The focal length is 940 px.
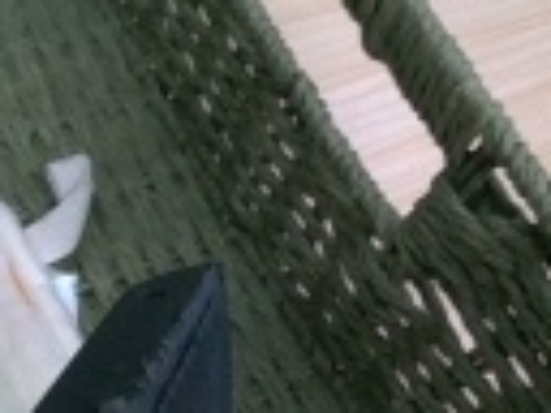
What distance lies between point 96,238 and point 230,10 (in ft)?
0.24

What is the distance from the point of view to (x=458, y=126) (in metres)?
0.17

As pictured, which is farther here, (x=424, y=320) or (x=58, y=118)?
(x=58, y=118)

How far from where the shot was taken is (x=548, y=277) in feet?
0.55

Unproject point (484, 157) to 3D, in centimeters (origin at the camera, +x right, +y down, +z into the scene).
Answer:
(3.9, -0.9, 17.3)

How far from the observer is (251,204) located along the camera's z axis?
0.862ft

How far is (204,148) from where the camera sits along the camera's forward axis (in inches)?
10.83

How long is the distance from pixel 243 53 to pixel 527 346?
104mm

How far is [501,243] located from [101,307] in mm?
119

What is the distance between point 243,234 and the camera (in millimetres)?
272

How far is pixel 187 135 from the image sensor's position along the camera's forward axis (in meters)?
0.28

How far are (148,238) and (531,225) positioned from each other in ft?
0.41

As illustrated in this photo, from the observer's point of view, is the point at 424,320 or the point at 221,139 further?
the point at 221,139

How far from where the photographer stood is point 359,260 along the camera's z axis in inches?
8.70

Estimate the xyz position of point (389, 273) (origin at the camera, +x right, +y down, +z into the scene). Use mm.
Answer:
(26, 15, 211)

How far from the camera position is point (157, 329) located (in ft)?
0.28

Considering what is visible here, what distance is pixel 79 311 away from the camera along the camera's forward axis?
0.25 m

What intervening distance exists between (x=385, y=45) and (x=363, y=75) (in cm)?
14.1

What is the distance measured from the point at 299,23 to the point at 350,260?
0.12 m

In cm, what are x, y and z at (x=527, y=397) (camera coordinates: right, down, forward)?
(5.1, 3.9, 18.4)
